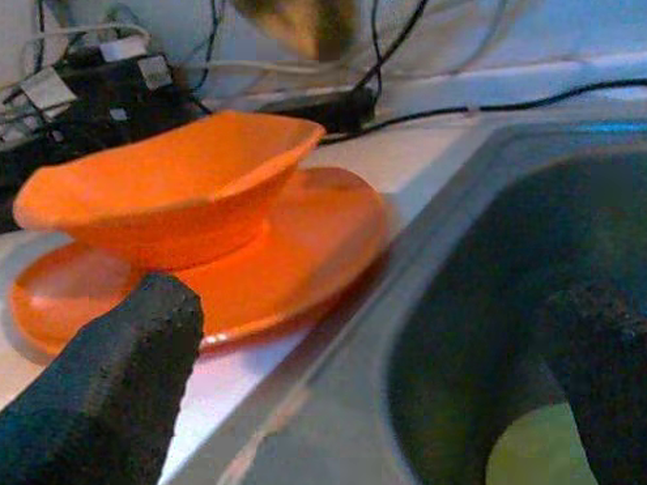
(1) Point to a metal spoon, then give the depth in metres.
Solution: This image doesn't seem to have a metal spoon in it.
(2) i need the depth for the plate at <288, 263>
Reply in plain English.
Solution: The depth of the plate at <288, 263> is 0.301m.
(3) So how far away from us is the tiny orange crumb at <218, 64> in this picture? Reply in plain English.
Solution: I can't tell, because I don't see any tiny orange crumb.
